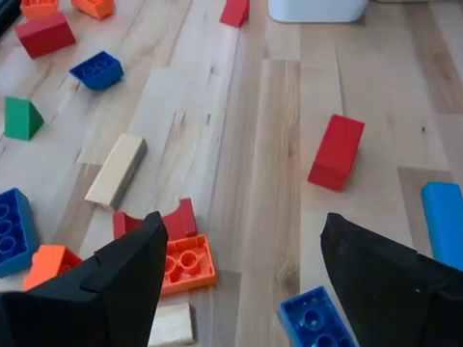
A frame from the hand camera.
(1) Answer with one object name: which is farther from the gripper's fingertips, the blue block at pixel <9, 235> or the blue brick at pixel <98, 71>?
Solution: The blue brick
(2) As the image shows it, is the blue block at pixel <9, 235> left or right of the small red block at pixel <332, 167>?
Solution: Left
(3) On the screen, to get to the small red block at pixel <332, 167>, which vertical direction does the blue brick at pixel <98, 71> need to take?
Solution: Down
